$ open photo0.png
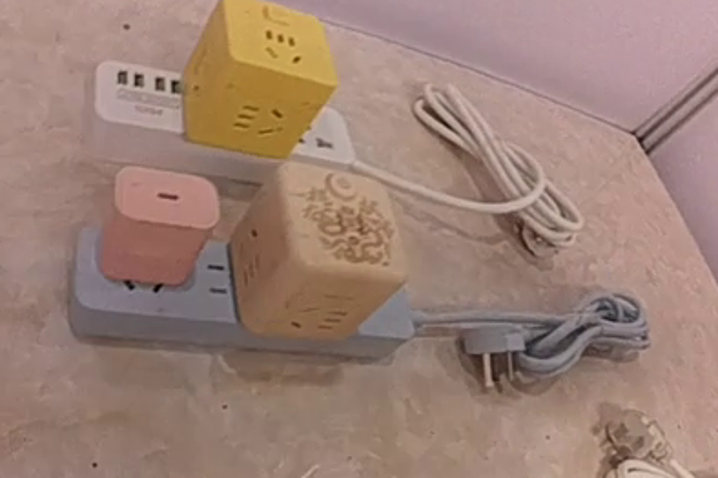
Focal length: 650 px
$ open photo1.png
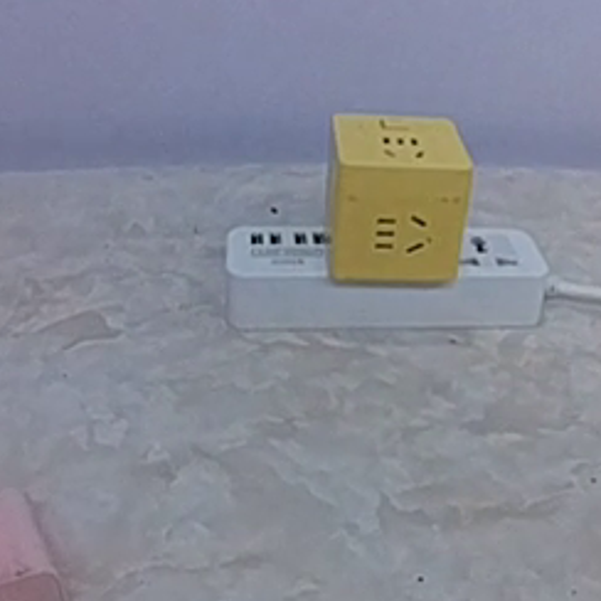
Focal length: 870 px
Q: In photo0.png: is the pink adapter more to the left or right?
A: left
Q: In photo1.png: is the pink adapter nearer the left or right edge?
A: left
